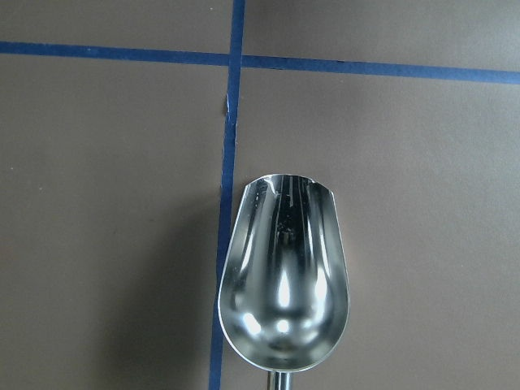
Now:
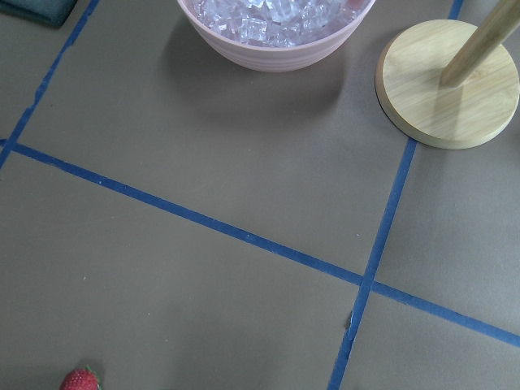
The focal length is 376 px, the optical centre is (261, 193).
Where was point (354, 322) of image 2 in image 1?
[232, 105]
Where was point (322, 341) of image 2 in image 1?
[204, 136]
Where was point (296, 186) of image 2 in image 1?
out of view
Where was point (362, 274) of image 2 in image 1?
[228, 52]
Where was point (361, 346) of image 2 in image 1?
[246, 128]
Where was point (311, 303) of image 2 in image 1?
[181, 101]
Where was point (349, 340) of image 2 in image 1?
[231, 125]
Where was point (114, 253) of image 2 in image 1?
out of view
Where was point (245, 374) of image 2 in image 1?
[134, 193]
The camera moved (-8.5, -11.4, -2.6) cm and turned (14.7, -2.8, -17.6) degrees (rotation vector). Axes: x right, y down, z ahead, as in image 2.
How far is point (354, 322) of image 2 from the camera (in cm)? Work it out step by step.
In image 1: (232, 105)
Lens distortion: small
Without the rotation = (232, 105) rotated by (-14.7, 2.8, 17.6) degrees = (263, 200)
Disparity in y = 200 - 322 = -122 px
Pixels from centre = 200 - 193 = 7 px
Depth = (focal length · move down - pixels from centre · move ahead) / disparity = (376 · (-11.4) - 7 · (-2.6)) / (-122) = (-4286.4 - (-18.2)) / (-122) = -4268.2 / (-122) = 35.0 cm
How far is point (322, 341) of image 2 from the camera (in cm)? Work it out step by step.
In image 1: (204, 136)
Lens distortion: small
Without the rotation = (204, 136) rotated by (-14.7, 2.8, 17.6) degrees = (228, 220)
Disparity in y = 220 - 341 = -121 px
Pixels from centre = 220 - 193 = 27 px
Depth = (focal length · move down - pixels from centre · move ahead) / disparity = (376 · (-11.4) - 27 · (-2.6)) / (-121) = (-4286.4 - (-70.2)) / (-121) = -4216.2 / (-121) = 34.8 cm
